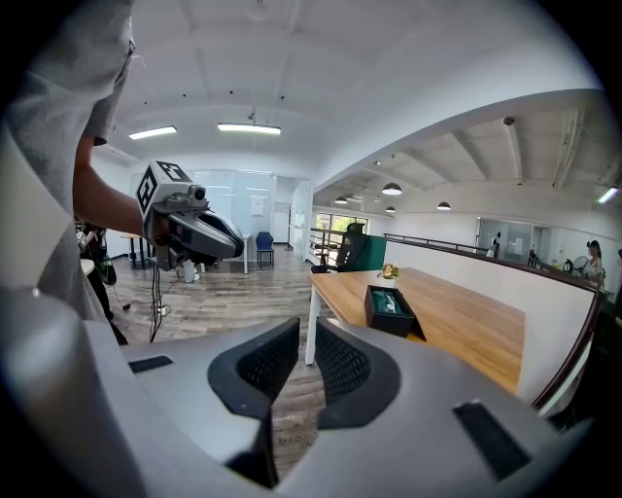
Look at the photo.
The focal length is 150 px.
1. Give me the range from the camera to the point at x=337, y=163. (Unit: metres) No need to be exact.
Estimated at 2.8 m.
2. Compute the depth of the point at x=214, y=267 in camera coordinates. (Unit: metres) No need to be exact.
The camera is 3.0 m from the point at x=214, y=267.
3. Judge whether the point at x=414, y=286 lies more than 0.5 m away from the camera. Write 1 for yes and 0 for no.
1
4. How far back from the lens is the point at x=399, y=250 in metres? No need to be exact.
It's about 1.4 m away.
5. I'm trying to figure out if the point at x=434, y=284 or the point at x=328, y=176 is closer to the camera. Which?
the point at x=434, y=284
